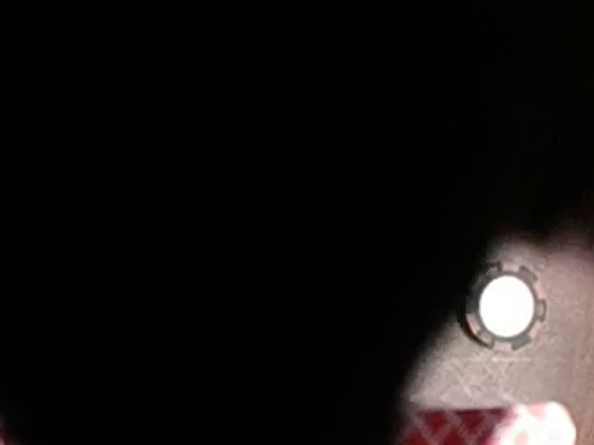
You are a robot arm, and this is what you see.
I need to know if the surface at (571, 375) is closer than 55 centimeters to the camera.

Yes

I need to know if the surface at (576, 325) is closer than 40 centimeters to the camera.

Yes

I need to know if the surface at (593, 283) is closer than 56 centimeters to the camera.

Yes

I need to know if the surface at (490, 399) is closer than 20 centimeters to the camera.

No

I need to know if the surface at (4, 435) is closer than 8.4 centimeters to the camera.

Yes

